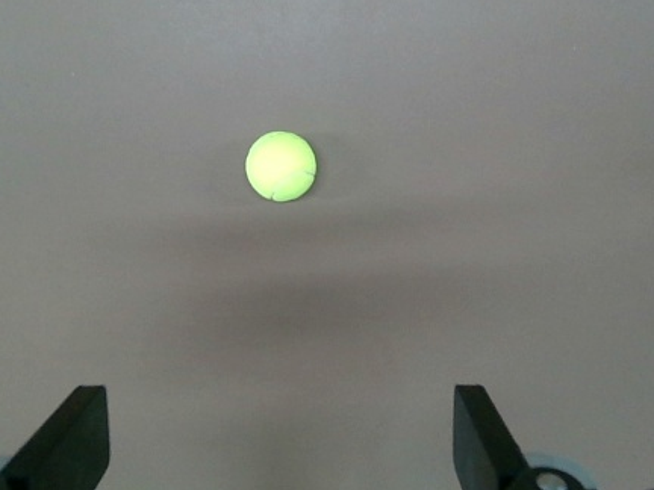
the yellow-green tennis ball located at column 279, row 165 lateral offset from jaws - 27 millimeters left
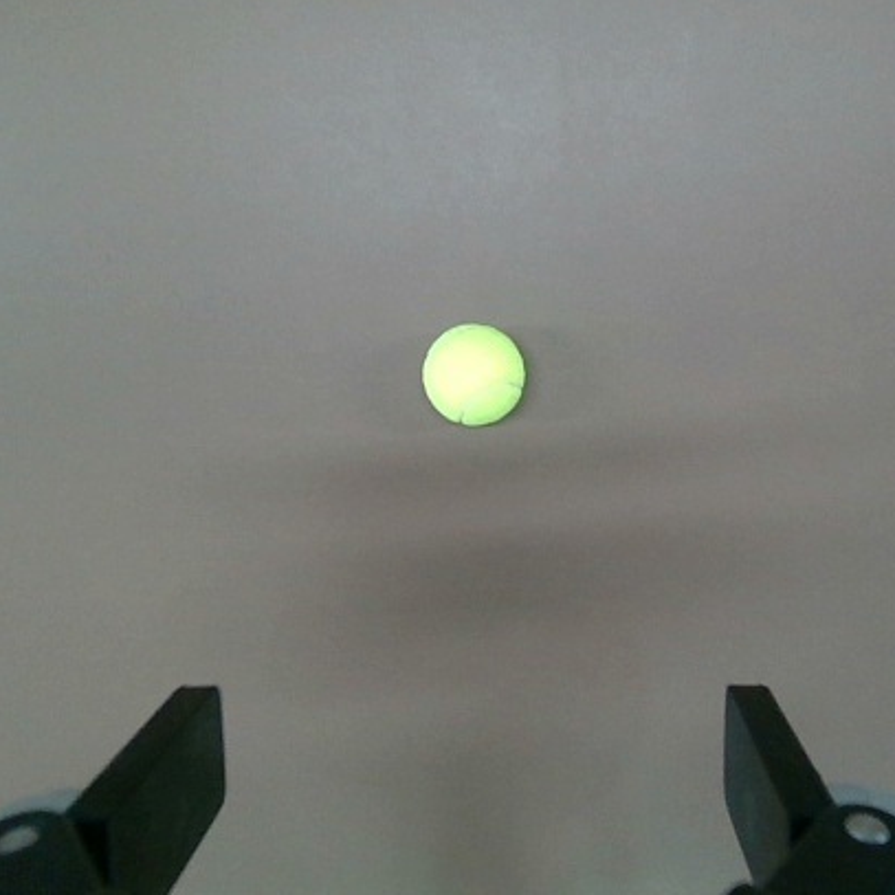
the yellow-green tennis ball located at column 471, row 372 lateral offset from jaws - 27 millimeters left
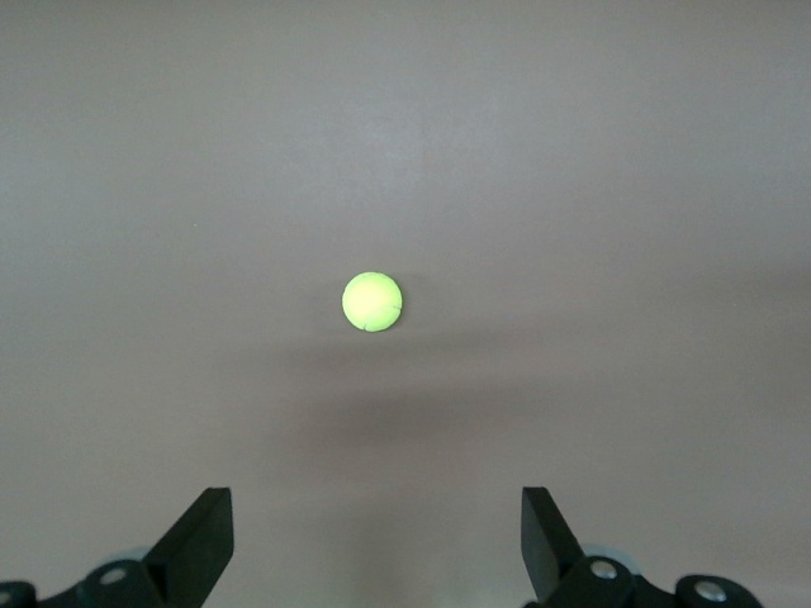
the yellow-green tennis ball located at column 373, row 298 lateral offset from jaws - 30 millimeters left
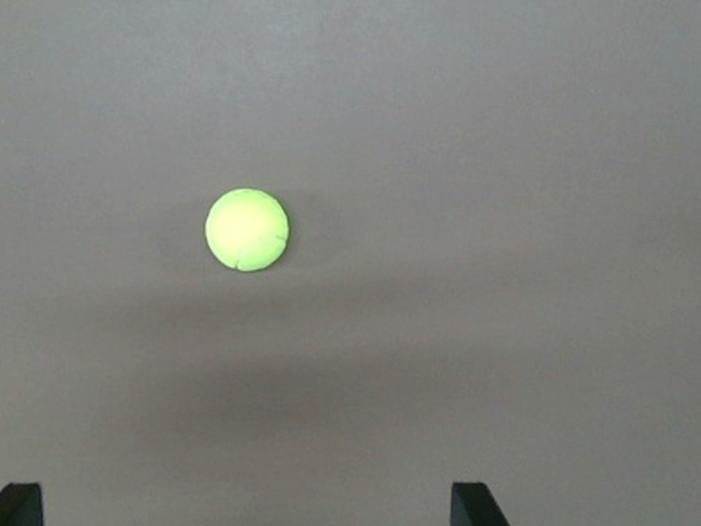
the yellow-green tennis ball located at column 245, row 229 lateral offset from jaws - 27 millimeters left
